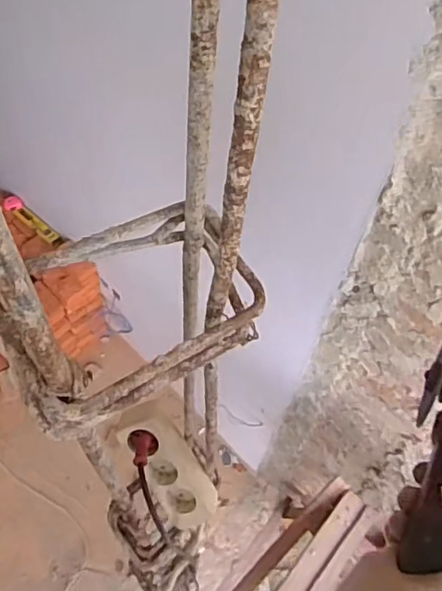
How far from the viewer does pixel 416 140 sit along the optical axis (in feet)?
2.982

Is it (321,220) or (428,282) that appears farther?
(321,220)

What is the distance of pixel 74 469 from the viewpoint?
8.342 feet

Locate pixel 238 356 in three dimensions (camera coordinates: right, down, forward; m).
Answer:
(0.058, 0.211, 2.147)

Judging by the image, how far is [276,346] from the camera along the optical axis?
2.030 meters

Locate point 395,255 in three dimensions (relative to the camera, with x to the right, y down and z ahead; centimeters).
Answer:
(33.2, -8.4, 111.4)

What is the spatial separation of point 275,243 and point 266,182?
0.211 metres

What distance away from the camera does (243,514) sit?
260.2 cm

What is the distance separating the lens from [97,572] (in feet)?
7.791

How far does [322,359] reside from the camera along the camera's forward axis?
158.3 cm

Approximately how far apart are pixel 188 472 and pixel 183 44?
1.031 m

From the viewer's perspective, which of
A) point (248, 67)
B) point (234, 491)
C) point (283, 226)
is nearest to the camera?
point (248, 67)

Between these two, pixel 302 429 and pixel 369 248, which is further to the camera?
pixel 302 429

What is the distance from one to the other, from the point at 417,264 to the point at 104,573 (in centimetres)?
191.1

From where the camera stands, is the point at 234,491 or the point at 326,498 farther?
the point at 234,491

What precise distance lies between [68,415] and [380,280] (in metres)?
1.029

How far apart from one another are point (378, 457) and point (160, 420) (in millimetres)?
1189

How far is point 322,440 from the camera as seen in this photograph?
1.959 metres

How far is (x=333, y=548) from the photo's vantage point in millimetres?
1405

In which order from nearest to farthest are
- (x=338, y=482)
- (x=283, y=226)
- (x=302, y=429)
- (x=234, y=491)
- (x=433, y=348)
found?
1. (x=433, y=348)
2. (x=338, y=482)
3. (x=283, y=226)
4. (x=302, y=429)
5. (x=234, y=491)

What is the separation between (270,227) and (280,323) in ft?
1.294

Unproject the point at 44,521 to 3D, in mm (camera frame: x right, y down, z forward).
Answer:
(-742, 921, 2442)

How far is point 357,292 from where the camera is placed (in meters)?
1.266
